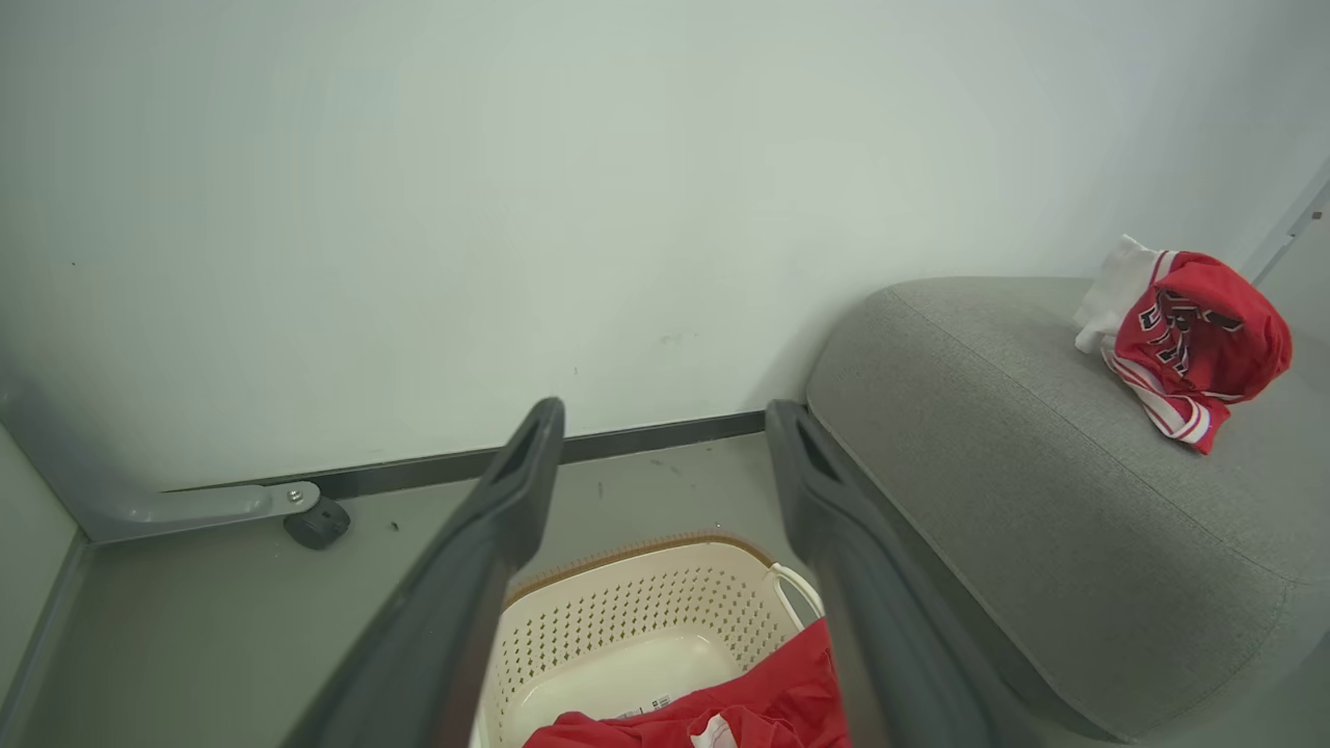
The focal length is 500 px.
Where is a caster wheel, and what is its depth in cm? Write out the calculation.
Pixel: (316, 526)
Opposite edges: (295, 540), (340, 507)
Apparent span = √((340 − 295)² + (540 − 507)²) = 56 px
True span ≈ 6.5 cm
Depth = focal length × true span ÷ apparent span = 500 × 6.5 ÷ 56 = 58.0 cm
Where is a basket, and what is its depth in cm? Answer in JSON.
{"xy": [639, 626], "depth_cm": 55.9}
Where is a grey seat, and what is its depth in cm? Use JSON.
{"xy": [1134, 552], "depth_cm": 44.7}
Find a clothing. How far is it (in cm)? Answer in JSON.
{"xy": [805, 720], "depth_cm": 42.8}
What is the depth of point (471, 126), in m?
0.441
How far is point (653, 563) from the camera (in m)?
0.511
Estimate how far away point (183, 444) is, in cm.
50.8
